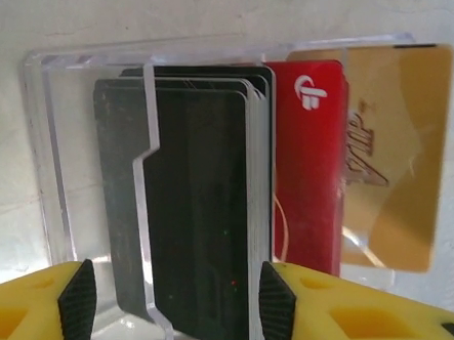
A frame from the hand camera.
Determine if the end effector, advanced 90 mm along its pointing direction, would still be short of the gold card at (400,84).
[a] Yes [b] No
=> b
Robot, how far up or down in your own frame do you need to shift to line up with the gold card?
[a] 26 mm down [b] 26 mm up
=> b
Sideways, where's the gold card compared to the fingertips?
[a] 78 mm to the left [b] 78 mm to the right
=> b
